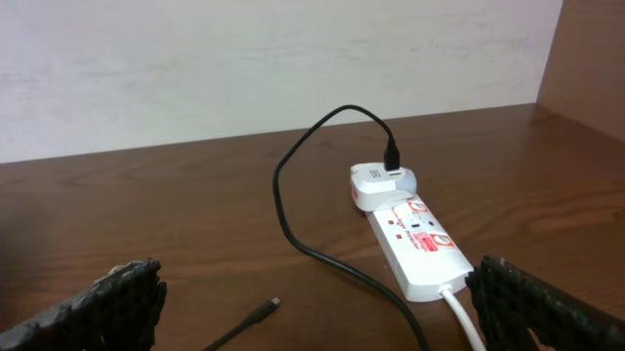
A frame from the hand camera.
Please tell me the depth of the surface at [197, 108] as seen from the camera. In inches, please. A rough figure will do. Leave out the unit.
23
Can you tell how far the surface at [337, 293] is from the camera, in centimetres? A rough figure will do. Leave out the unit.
29
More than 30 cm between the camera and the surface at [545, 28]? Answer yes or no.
yes
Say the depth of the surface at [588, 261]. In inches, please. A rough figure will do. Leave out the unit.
12
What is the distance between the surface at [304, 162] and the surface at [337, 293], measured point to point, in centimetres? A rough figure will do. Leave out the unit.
26
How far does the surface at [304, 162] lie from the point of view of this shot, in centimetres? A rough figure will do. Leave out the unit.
51
